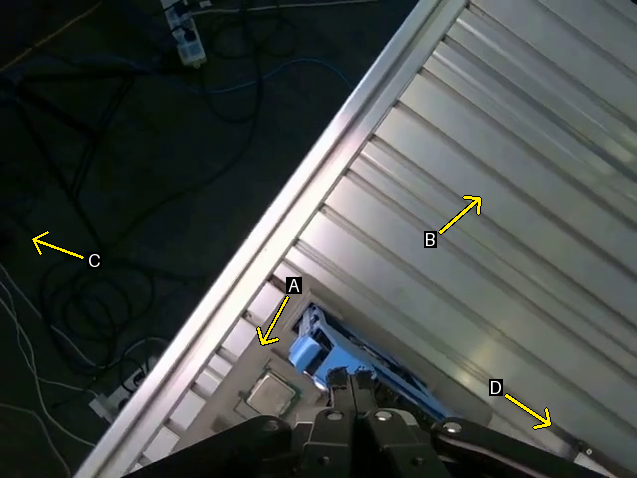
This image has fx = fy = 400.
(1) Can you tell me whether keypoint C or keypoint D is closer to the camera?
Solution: keypoint D
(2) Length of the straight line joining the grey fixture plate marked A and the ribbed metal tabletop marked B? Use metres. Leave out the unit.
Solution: 0.237
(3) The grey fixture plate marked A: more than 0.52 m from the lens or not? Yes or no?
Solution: no
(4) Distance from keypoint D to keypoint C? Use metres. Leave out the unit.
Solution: 1.310
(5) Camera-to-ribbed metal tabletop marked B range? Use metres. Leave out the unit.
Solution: 0.362
